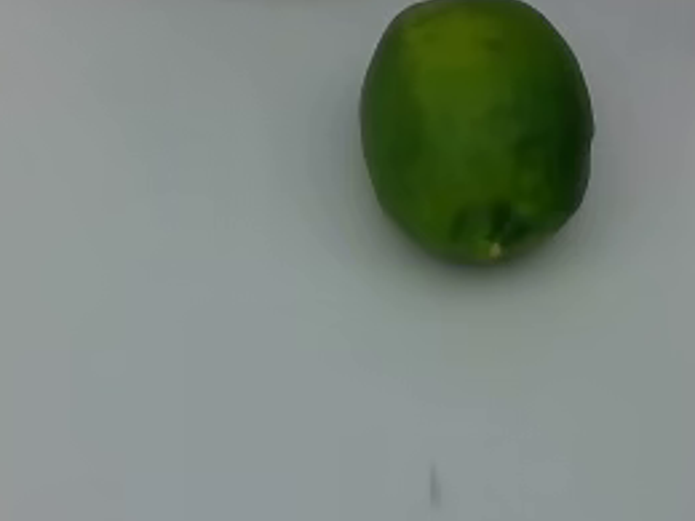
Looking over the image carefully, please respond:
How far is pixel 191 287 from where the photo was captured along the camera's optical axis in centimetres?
44.9

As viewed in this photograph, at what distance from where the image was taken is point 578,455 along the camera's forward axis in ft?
1.359

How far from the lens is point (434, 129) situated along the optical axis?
42.3 centimetres

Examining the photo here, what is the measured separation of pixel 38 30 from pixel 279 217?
112 millimetres

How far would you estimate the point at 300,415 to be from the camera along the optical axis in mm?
422

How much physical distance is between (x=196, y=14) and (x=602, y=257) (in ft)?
0.516

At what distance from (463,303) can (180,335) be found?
78 mm

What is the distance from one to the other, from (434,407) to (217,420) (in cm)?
5.7

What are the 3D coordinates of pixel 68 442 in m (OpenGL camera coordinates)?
(-0.072, -0.047, -0.416)

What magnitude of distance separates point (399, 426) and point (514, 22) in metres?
0.111

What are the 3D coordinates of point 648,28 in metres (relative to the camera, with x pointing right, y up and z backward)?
(0.094, 0.073, -0.517)

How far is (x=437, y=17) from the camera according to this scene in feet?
1.432

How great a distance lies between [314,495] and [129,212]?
11.0 centimetres

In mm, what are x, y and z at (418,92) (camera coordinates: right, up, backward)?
(18, 44, -427)

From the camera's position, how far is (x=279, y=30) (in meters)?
0.517

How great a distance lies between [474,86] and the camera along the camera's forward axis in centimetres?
42.2

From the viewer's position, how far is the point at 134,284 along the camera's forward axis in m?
0.450

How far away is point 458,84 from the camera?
42.3 centimetres
